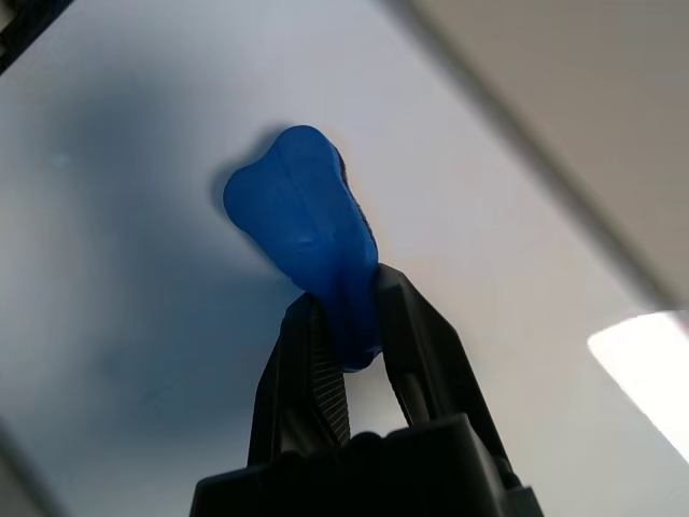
Pixel (269,173) has a depth from the camera of 12.5cm.
The depth of the rounded bright blue eraser at pixel (308,210) is 12.1cm.
From the lens, pixel (248,208) is about 12.7cm away.
Pixel (465,385) and pixel (509,282) differ in depth, and the closer of them is pixel (465,385).
The range from the camera to pixel (593,387) is 15.5cm.
